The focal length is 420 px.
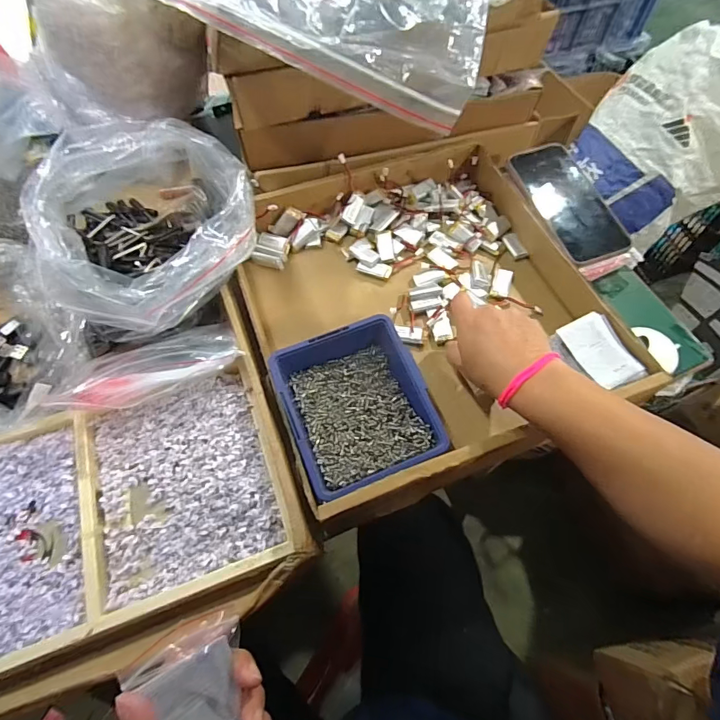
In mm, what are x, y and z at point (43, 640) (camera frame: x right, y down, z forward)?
(-238, 211, 319)

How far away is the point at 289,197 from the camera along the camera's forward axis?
510mm

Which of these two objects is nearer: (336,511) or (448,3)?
(336,511)

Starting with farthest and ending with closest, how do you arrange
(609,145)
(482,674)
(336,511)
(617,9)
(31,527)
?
(617,9)
(609,145)
(482,674)
(31,527)
(336,511)

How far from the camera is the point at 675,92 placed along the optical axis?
92.7 centimetres

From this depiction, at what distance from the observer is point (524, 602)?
1003mm

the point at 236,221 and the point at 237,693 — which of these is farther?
the point at 236,221

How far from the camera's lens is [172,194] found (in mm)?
540

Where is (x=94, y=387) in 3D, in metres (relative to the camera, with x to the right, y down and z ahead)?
(-0.237, 0.025, 0.379)

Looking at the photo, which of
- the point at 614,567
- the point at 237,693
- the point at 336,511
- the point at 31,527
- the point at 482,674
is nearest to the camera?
the point at 237,693

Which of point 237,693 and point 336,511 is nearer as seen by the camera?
point 237,693

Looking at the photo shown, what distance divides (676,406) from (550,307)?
0.45 meters

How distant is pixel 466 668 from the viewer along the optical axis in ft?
1.50

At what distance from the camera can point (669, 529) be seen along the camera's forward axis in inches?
10.50

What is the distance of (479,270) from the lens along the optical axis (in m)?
0.50

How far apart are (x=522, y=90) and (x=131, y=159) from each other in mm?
460

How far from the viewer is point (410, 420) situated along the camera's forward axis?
0.39 meters

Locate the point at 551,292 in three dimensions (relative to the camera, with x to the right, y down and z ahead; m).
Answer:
(0.224, -0.079, 0.496)

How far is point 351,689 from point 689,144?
1216mm

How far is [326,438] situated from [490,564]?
85.3 centimetres

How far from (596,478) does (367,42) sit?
41.6 centimetres

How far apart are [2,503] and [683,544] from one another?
1.733 ft

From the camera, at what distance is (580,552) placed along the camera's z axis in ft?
3.22
